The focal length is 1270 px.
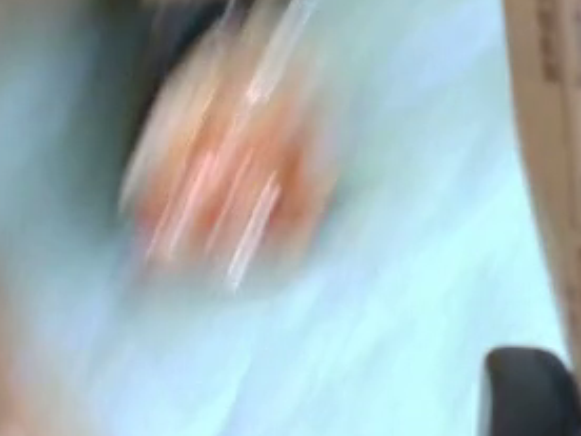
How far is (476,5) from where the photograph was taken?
1.117 feet

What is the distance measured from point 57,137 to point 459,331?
4.17 inches

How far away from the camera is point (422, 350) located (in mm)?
303

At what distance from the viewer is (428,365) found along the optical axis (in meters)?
0.302

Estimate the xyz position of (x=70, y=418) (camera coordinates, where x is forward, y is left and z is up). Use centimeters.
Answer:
(28.0, 4.7, -4.3)

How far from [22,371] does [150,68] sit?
0.257 feet

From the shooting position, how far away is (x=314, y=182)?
0.309 m

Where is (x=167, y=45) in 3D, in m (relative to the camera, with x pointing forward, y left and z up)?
(0.311, 0.030, 0.042)

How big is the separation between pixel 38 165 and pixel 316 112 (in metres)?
0.068

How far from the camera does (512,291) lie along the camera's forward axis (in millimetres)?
314

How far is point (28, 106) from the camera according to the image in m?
0.301

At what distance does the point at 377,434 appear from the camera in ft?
0.965

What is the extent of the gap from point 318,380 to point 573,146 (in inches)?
8.14

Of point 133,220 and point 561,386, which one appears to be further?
point 133,220

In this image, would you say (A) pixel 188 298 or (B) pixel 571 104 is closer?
(B) pixel 571 104

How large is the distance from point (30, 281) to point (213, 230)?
4.3 centimetres

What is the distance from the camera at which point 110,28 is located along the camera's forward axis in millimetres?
314

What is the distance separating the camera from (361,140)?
0.315 m

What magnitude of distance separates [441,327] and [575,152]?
0.708 feet

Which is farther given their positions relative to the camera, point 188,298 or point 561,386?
point 188,298

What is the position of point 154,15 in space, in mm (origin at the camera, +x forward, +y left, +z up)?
(315, 34, 50)
